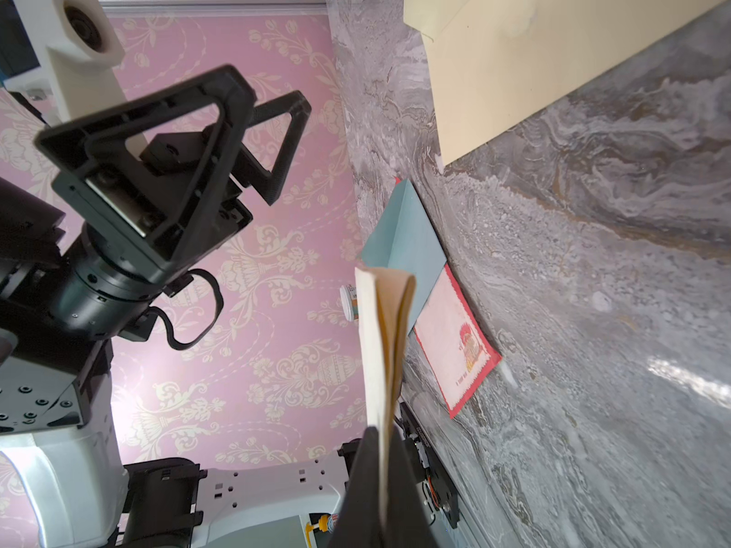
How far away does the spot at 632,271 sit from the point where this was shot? 13.9 cm
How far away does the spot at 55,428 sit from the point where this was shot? 23.0 cm
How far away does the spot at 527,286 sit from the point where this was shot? 20.8 cm
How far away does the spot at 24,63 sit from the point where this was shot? 15.7 cm
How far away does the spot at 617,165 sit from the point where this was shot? 13.5 cm
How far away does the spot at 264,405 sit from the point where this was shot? 77.6 cm
